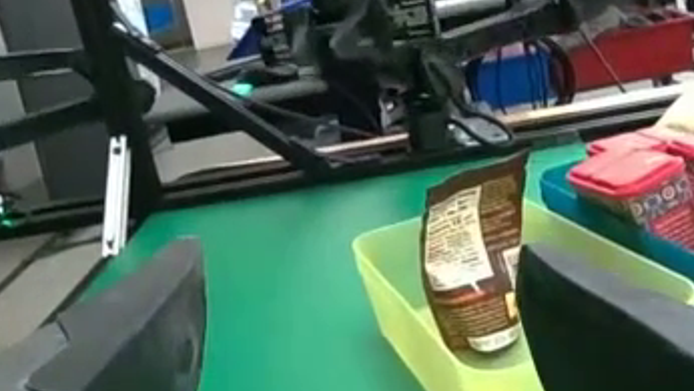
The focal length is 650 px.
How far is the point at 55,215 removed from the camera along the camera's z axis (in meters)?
0.86

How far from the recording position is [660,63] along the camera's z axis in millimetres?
2540

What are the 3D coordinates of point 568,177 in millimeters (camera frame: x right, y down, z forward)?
(154, -14, 465)

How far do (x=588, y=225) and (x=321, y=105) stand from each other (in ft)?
1.95

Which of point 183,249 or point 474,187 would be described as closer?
point 183,249

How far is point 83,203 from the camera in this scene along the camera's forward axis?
870mm

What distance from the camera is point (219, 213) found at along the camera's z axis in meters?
0.80

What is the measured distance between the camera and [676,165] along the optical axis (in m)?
0.42

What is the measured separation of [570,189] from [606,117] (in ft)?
1.23

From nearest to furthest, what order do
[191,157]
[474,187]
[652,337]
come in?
[652,337] → [474,187] → [191,157]

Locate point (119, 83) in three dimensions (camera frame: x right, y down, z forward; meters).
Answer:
(-0.277, -0.137, 0.767)

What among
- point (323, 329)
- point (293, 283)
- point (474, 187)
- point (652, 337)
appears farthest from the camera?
point (293, 283)

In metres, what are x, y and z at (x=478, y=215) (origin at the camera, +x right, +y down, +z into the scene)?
(0.082, 0.012, 0.415)

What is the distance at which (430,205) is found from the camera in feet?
1.30

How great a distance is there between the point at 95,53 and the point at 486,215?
54.6 centimetres

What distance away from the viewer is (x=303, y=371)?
0.46m

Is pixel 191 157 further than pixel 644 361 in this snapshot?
Yes

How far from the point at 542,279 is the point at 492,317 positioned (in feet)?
1.09

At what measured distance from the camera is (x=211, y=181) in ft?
2.88

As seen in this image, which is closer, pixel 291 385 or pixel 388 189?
pixel 291 385

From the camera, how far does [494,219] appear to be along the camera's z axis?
0.42 meters

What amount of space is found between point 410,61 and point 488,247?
1.093 feet
